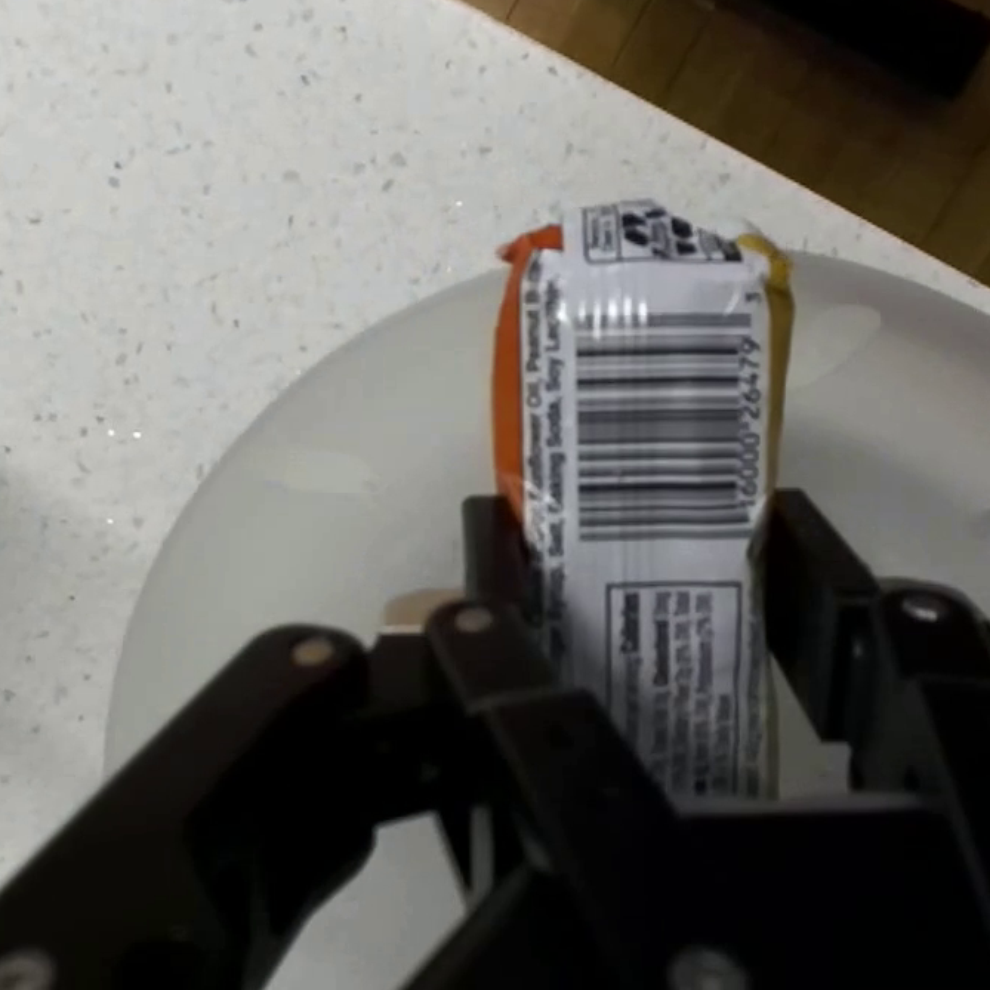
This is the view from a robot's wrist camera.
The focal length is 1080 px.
Prompt: How far does the camera sit from the barcode? Round it.
Response: approximately 16 cm

